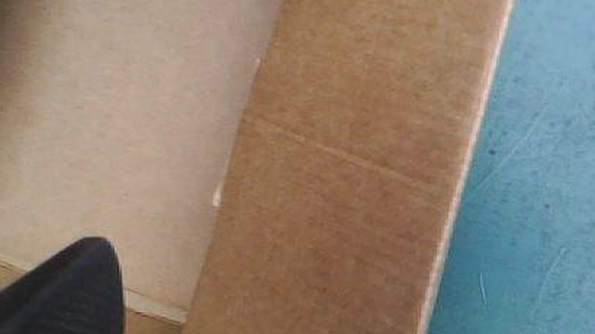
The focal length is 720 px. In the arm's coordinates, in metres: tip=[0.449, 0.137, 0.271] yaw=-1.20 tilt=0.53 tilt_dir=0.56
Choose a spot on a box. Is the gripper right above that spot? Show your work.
Box: at (222, 64)
Spot straight below the gripper: (407, 242)
Gap right in the image: about -0.078 m
Gap up in the image: about 0.072 m
Image right, in the arm's axes = (cos(yaw), sin(yaw)) = (cos(-1.20), sin(-1.20)) = (0.362, -0.932)
Image up, in the arm's axes = (-sin(yaw), cos(yaw)) = (0.932, 0.362)
Move = gap right * image right + gap up * image up = -0.078 * (0.362, -0.932) + 0.072 * (0.932, 0.362) = (0.039, 0.099) m
New position = tip + move = (0.449, 0.137) + (0.039, 0.099) = (0.488, 0.236) m
Length of the move = sqrt(0.039^2 + 0.099^2) = 0.106 m
Lined up (within 0.02 m)? 0.106 >= 0.02, so no
